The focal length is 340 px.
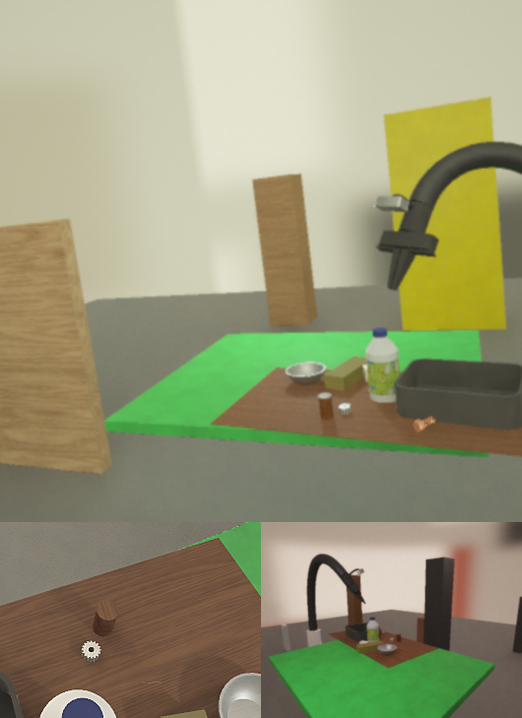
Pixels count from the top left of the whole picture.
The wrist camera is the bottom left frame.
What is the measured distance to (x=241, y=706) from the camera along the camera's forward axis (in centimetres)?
42.1

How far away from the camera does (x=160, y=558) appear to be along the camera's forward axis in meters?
0.508

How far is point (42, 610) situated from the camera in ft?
1.413

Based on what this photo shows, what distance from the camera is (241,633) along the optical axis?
1.557 feet

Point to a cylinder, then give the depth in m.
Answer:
(104, 618), 0.393 m

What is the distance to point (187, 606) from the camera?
47.8 cm
